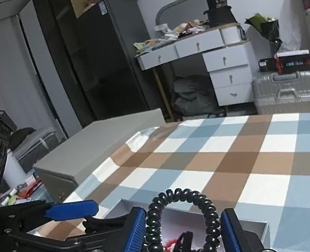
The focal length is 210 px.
Query: Let me know the depth of the spot at pixel (290,151). (in millimeters)
Result: ~304 millimetres
Query: What's the depth to the spot at pixel (45,139), in millimeters?
Result: ~1650 millimetres
Query: Camera distance of the spot at pixel (168,235), in millimeters?
Result: ~221 millimetres
Query: what is distance between the spot at pixel (45,139) and the spot at pixel (290,151)
(in millimeters)
Result: ~1773 millimetres
